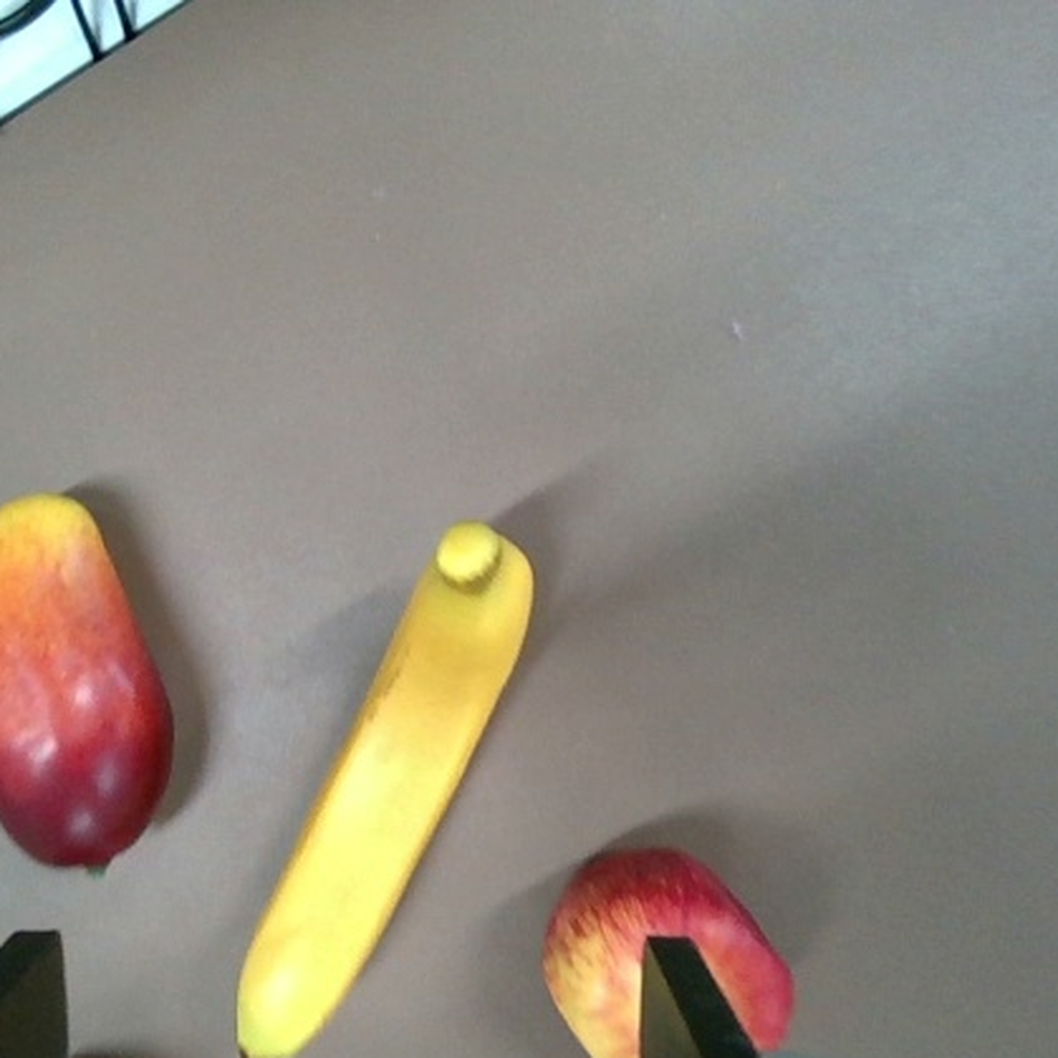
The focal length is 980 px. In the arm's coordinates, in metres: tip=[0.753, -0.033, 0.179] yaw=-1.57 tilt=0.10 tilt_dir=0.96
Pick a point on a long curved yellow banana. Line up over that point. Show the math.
Long curved yellow banana: pixel (387, 794)
Spot straight below the gripper: (419, 801)
Offset right in the image ≈ -0.009 m
Offset up in the image ≈ 0.002 m
Image right, in the arm's axes = (cos(yaw), sin(yaw)) = (cos(-1.57), sin(-1.57)) = (0.001, -1.000)
Image up, in the arm's axes = (-sin(yaw), cos(yaw)) = (1.000, 0.001)
Move = offset right × image right + offset up × image up = -0.009 × (0.001, -1.000) + 0.002 × (1.000, 0.001) = (0.002, 0.009) m
Goal = tip + move = (0.753, -0.033) + (0.002, 0.009) = (0.755, -0.024) m
Distance to move = √(0.002² + 0.009²) = 0.009 m
Already lined up (within 0.02 m)? 0.009 < 0.02, so yes
